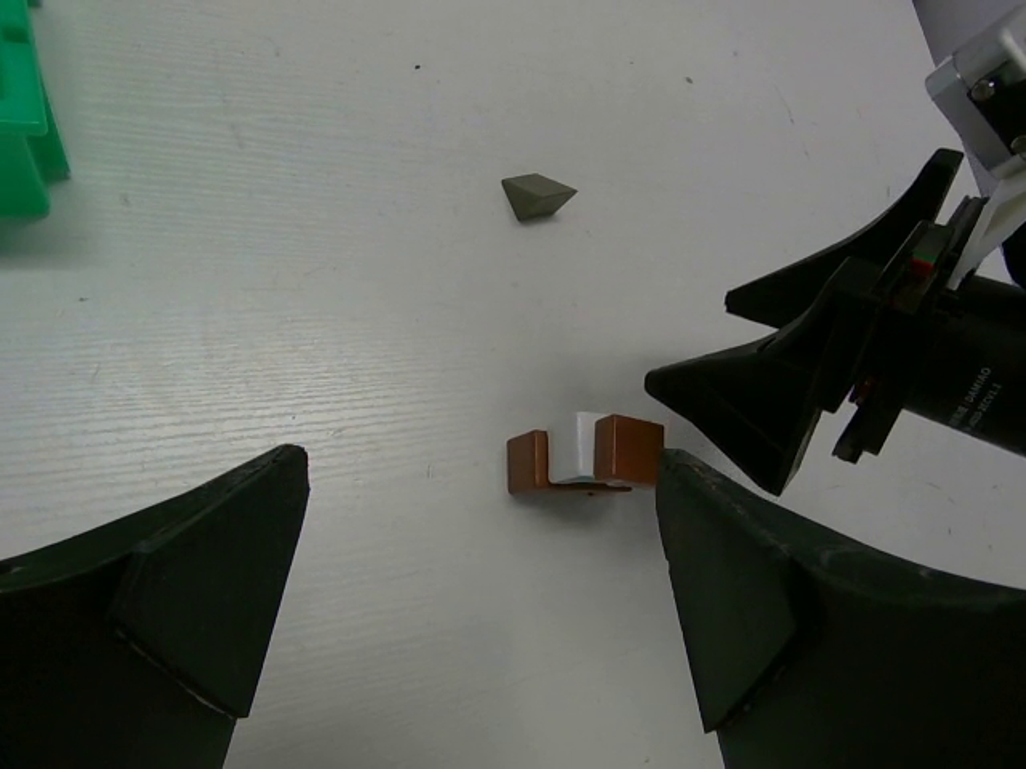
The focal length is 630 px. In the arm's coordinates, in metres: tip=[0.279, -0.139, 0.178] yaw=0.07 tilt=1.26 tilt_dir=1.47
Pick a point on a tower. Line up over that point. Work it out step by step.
Tower: pixel (587, 454)
Spot straight below the gripper: (327, 532)
Error right in the image ~ 0.102 m
Error up in the image ~ 0.034 m
Image right, in the arm's axes = (cos(yaw), sin(yaw)) = (cos(0.07), sin(0.07)) = (0.998, 0.070)
Image up, in the arm's axes = (-sin(yaw), cos(yaw)) = (-0.070, 0.998)
Move = error right * image right + error up * image up = 0.102 * (0.998, 0.070) + 0.034 * (-0.070, 0.998) = (0.099, 0.041) m
Target = tip + move = (0.279, -0.139) + (0.099, 0.041) = (0.378, -0.098) m
Distance to move = sqrt(0.099**2 + 0.041**2) = 0.107 m
Already lined up (within 0.02 m)? 0.107 >= 0.02, so no
